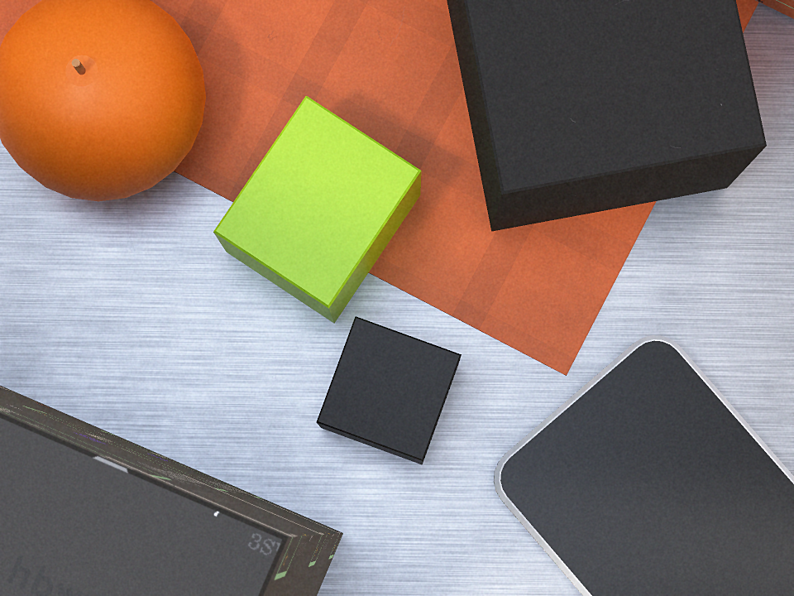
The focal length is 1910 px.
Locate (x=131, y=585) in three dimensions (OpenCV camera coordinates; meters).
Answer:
(-0.047, 0.051, 0.337)

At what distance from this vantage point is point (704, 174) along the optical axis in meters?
0.597

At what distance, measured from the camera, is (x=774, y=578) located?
0.614 metres

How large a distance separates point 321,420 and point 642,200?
0.130 m

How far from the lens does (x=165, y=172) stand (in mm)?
605

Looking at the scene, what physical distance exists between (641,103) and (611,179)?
2.4 centimetres

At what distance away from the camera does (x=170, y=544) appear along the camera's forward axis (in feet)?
1.109

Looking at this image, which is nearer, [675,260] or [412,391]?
[412,391]

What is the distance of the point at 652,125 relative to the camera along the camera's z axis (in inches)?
22.26

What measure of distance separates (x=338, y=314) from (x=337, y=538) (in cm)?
7.7

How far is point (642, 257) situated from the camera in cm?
63.5

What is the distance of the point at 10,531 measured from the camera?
33.8 centimetres

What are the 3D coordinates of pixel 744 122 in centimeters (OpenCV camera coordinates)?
(10.3, -5.2, 56.5)

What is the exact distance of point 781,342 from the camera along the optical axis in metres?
0.632

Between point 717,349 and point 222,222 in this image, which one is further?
point 717,349

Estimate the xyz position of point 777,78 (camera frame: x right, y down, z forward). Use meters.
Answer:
(0.128, -0.074, 0.642)

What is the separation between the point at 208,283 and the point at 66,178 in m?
0.067

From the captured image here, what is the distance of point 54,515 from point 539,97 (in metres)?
0.269

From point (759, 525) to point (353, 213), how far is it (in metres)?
0.166

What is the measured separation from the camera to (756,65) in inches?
25.31
